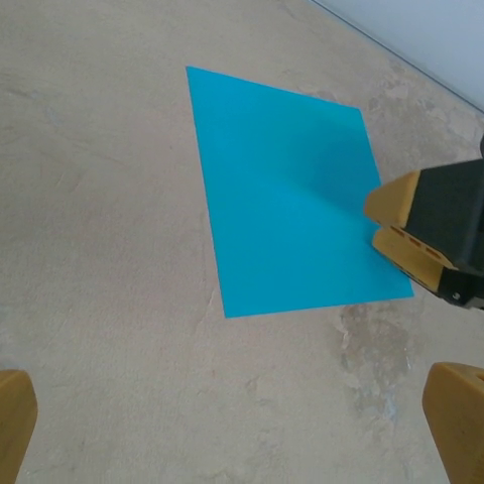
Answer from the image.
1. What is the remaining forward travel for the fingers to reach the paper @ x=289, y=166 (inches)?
9.9 in from the fingertips.
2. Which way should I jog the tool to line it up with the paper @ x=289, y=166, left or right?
The paper @ x=289, y=166? right.
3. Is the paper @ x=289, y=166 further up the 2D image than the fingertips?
Yes.
